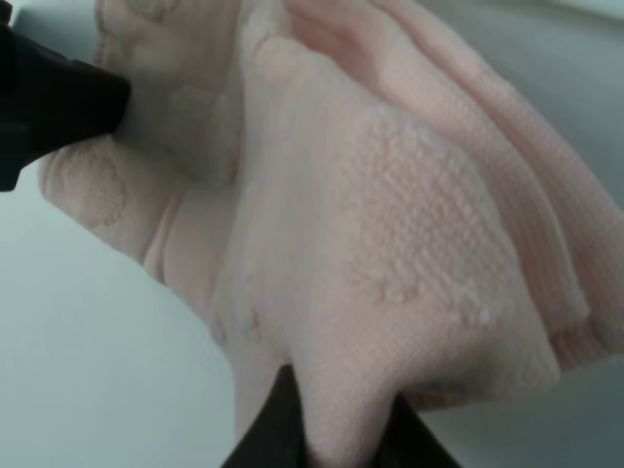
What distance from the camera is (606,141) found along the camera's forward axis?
16.7 centimetres

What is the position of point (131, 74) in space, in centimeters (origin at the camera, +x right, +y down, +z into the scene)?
(-6.1, -5.4, 19.9)

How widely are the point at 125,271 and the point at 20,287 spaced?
6.0 cm

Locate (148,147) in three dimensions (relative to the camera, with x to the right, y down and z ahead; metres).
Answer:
(-0.057, -0.030, 0.204)

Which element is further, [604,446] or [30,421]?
[30,421]

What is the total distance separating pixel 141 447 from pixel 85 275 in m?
0.07

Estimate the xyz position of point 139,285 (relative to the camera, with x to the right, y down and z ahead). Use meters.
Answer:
(-0.069, 0.020, 0.237)

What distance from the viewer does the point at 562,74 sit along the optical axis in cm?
17.0

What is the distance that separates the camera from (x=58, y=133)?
18.0 centimetres

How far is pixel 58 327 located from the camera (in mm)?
259

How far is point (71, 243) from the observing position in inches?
9.84

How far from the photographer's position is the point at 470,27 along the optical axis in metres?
0.18

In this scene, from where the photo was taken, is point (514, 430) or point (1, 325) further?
point (1, 325)

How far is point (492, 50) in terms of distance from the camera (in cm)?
17.6

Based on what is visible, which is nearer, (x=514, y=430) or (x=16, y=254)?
(x=514, y=430)

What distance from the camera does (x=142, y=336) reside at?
9.46 inches

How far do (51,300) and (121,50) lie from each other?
0.12 metres

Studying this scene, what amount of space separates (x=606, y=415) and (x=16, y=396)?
24.3 cm

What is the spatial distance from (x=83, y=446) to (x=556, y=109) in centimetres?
23.0

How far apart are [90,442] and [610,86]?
0.24 m

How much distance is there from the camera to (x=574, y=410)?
17.7 centimetres
